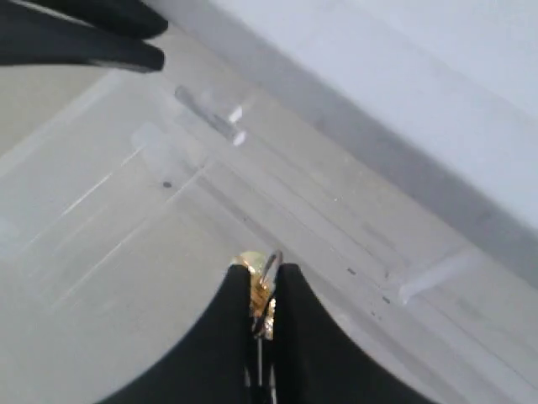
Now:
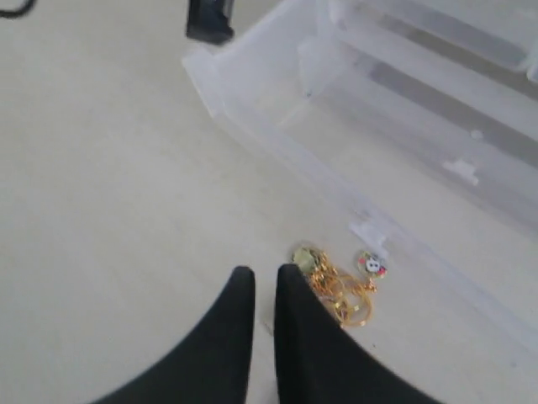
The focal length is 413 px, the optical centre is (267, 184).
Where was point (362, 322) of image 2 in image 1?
out of view
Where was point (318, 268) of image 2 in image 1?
out of view
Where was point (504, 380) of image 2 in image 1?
out of view
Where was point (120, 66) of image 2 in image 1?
out of view
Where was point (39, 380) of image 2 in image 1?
out of view
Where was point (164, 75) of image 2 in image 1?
out of view
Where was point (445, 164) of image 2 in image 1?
hidden
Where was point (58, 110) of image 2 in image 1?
out of view
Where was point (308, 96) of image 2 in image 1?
[166, 186]
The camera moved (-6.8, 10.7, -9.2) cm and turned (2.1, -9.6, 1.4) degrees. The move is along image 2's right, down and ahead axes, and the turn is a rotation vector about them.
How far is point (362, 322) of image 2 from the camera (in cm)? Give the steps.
In image 1: out of view, so can't triangulate
Estimated depth ≈ 32.9 cm
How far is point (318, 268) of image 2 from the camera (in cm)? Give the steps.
In image 1: out of view, so can't triangulate
Estimated depth ≈ 35.2 cm
